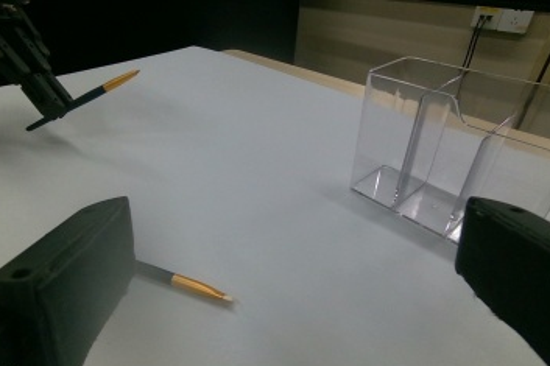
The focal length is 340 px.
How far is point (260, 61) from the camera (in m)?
0.681
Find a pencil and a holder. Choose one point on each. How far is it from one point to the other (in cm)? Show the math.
Pencil: pixel (170, 278), depth ≈ 21.0 cm
Holder: pixel (471, 133), depth ≈ 19.7 cm
Gap in the image plane ≈ 20.0 cm
Depth gap = 21.0 - 19.7 = 1.3 cm
Total distance = √(gap in the image plane² + depth gap²) = √(20.0² + 1.3²) = 20.0 cm
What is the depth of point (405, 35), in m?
1.392
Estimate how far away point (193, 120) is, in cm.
40.7
